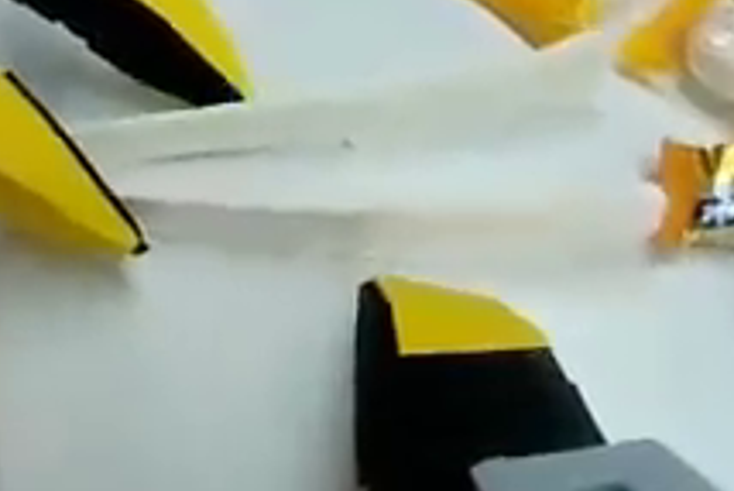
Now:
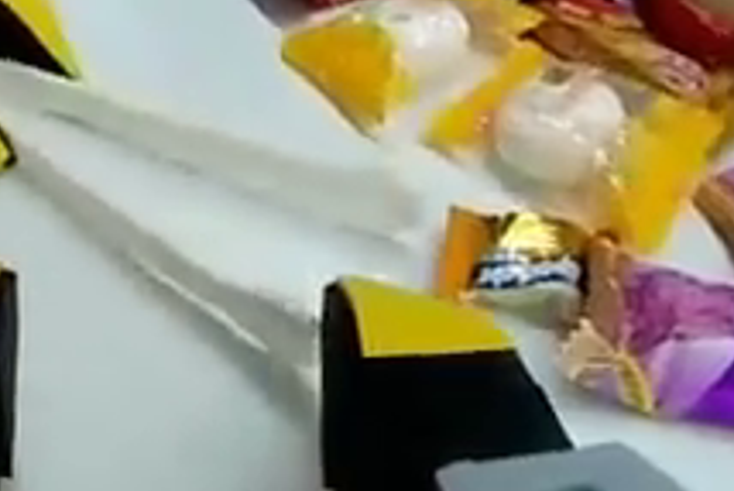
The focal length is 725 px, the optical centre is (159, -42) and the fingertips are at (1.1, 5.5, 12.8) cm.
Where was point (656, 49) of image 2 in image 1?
out of view
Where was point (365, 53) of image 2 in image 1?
out of view
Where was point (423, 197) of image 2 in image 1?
[632, 130]
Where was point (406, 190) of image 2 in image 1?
[612, 124]
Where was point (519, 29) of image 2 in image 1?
out of view
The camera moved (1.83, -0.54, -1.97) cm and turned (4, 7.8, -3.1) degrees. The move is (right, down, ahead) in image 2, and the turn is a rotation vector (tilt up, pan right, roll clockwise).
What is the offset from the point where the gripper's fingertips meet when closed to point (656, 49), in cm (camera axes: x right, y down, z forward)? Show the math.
Same point in image 1: out of view, so can't triangulate
Depth ~ 18.0 cm
Right of the camera ~ 15.0 cm
Down from the camera ~ 2.7 cm
Offset = (right, down, depth) - fingertips = (15.0, 2.7, 18.0) - (1.1, 5.5, 12.8) = (13.9, -2.8, 5.2) cm
If I closed now, would that point be between the fingertips? no
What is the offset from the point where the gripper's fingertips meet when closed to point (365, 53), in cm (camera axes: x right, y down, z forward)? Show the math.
Same point in image 1: out of view, so can't triangulate
Depth ~ 20.3 cm
Right of the camera ~ 6.0 cm
Down from the camera ~ 2.7 cm
Offset = (right, down, depth) - fingertips = (6.0, 2.7, 20.3) - (1.1, 5.5, 12.8) = (4.9, -2.8, 7.5) cm
If I closed now, would that point be between the fingertips? no
